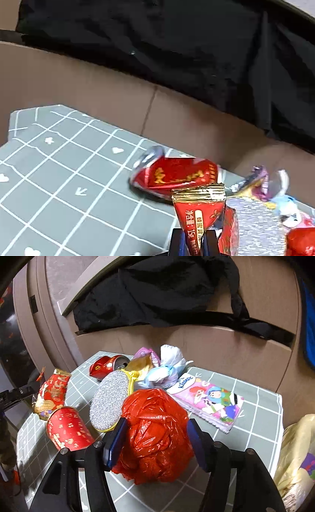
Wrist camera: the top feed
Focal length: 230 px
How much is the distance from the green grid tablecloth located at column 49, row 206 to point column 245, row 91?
It's about 11.0 in.
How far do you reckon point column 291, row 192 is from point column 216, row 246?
13.4 in or so.
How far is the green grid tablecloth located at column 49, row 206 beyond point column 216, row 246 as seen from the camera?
Roughly 5.2 in.
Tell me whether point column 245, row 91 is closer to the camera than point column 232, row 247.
Nope.
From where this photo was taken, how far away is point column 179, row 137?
Close to 14.8 in.
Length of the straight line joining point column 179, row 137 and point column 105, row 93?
Best guess: 5.7 in.
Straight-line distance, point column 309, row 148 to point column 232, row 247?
Best guess: 11.4 in.
